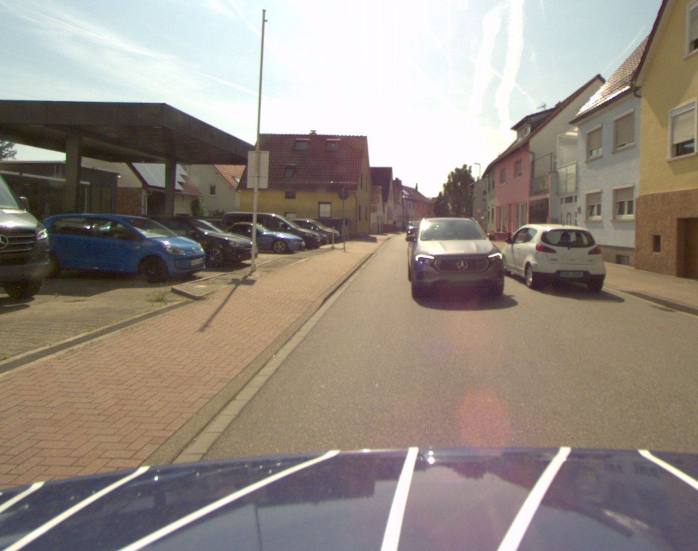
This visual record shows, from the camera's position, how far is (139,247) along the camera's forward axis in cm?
1016

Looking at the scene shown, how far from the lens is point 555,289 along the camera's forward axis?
8066 mm

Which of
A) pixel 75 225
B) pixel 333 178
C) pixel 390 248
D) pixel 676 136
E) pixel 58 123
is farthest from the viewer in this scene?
pixel 333 178

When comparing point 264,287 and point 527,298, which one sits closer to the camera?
point 527,298

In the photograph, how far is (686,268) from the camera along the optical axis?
11140 mm

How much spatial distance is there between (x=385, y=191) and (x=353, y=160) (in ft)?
81.2

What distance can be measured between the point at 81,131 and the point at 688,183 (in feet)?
56.0

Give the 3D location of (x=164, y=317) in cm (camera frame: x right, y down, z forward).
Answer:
(-288, 63, 793)

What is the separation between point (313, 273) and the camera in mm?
13332

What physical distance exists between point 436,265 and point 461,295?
3.44ft

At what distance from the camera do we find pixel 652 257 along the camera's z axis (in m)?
12.4

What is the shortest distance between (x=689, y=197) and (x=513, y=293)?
5.85 metres

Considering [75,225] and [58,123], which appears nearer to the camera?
[75,225]

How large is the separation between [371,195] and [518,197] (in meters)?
19.0

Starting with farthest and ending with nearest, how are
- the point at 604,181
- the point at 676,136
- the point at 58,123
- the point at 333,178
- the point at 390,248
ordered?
the point at 333,178 > the point at 390,248 > the point at 604,181 > the point at 58,123 > the point at 676,136

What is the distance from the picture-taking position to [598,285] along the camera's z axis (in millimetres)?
6997

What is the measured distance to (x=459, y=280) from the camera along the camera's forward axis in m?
8.99

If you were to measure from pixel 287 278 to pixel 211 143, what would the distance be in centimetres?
607

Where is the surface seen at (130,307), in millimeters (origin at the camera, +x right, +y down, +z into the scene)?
(-3778, 520, 8846)

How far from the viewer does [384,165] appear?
64357 millimetres

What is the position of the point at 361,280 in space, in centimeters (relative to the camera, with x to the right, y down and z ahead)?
(47, 12, 1287)

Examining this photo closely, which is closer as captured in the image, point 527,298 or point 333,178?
point 527,298

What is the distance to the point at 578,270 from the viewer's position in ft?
23.5
